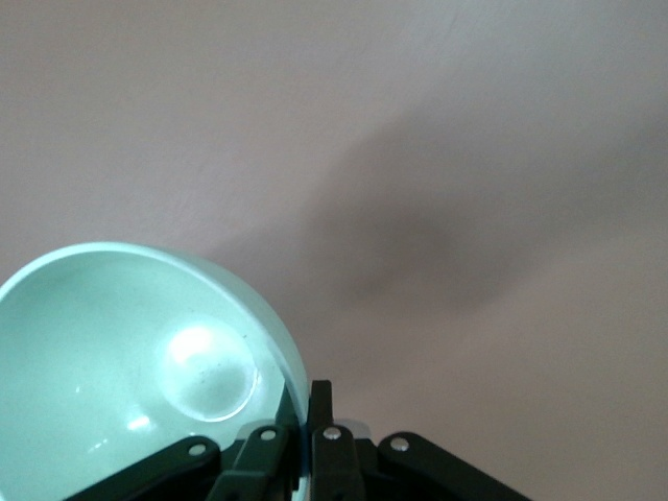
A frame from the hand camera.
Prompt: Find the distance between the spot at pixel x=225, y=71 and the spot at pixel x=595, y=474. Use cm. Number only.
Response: 40.4

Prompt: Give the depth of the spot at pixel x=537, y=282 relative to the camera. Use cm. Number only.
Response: 27.7

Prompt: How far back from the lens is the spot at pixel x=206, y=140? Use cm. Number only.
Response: 28.6

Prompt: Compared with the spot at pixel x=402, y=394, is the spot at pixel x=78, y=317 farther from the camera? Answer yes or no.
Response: No.

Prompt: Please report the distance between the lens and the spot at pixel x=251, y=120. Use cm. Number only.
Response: 27.6

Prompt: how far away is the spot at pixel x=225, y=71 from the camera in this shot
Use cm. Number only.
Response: 26.9

